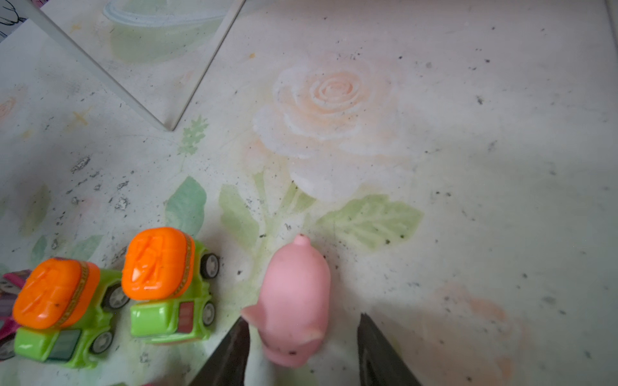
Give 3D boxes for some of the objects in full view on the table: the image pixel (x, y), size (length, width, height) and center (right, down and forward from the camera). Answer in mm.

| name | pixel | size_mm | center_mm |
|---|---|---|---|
| green orange toy truck | [165, 268] | [43, 23, 39] | [-62, 42, 100] |

